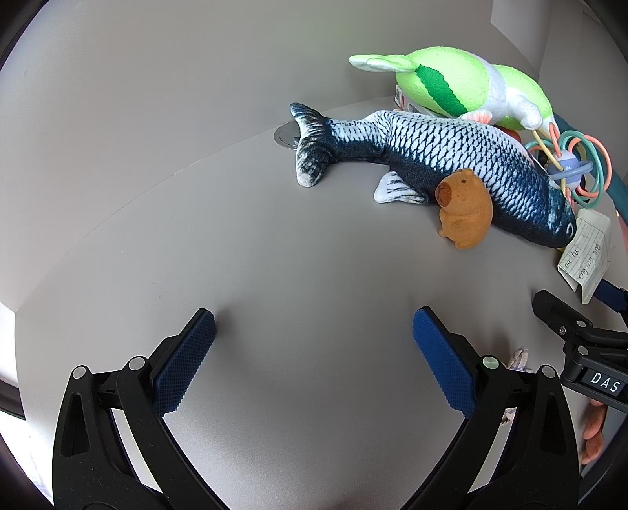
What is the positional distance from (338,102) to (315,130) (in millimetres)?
116

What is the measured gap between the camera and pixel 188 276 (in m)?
0.126

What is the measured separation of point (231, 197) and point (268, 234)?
0.151 ft

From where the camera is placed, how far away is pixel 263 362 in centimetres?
10.0

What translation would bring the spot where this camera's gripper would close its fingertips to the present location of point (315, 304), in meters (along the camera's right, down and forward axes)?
(0.001, -0.009, -0.014)

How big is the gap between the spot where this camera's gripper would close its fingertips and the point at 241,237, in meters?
0.062

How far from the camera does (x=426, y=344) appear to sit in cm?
9.3

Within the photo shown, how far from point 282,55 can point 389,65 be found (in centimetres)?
9.8

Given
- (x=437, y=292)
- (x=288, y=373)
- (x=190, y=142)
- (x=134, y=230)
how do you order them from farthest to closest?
(x=190, y=142) > (x=134, y=230) > (x=437, y=292) > (x=288, y=373)

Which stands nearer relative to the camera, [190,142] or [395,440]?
[395,440]

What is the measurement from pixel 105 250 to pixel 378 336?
0.199 m

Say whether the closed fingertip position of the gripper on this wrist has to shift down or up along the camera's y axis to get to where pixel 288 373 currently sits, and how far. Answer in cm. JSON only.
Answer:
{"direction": "down", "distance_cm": 2.0}

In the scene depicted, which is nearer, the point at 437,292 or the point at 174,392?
the point at 174,392

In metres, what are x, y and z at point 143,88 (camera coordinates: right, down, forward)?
(-0.128, -0.122, 0.116)

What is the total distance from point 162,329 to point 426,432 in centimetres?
14.2

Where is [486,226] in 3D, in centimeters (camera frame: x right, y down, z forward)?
(9.9, -1.4, 11.4)

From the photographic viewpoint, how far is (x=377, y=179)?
17.0cm

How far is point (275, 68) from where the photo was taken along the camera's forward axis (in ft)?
0.573

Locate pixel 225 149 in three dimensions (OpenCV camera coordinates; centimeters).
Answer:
(-8.1, -9.3, 19.9)

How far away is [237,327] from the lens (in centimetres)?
11.0

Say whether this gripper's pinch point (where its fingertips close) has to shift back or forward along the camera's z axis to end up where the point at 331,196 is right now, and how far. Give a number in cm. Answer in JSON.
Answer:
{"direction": "forward", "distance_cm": 2.8}

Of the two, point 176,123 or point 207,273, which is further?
point 176,123

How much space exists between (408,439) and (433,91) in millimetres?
239

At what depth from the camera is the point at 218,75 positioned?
0.490ft

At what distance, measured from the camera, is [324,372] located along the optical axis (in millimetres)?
98

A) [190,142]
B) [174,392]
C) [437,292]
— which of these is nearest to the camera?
[174,392]

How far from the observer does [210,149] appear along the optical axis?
19.3cm
